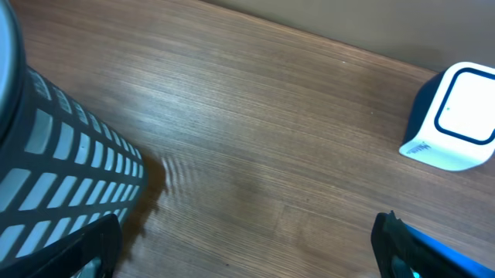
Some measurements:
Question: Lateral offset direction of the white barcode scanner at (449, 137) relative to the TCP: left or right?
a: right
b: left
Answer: a: right

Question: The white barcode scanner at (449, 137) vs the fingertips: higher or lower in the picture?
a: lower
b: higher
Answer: b: higher

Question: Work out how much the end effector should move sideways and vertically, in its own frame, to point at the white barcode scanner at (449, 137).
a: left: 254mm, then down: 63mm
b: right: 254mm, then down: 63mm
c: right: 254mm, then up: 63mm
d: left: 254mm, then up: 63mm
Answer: b: right: 254mm, then down: 63mm

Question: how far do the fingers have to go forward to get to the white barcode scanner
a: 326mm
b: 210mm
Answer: b: 210mm

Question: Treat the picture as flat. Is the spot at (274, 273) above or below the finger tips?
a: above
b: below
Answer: b: below

